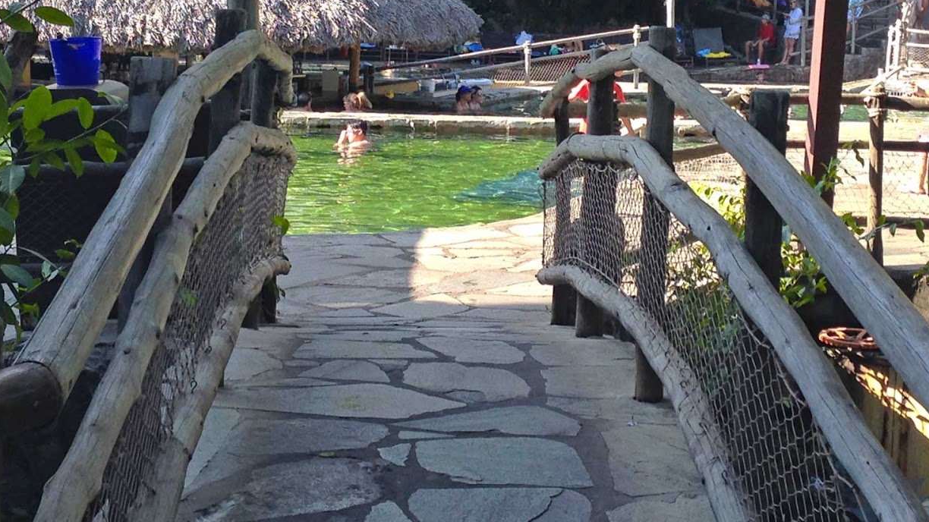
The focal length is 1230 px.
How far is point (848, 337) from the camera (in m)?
5.270
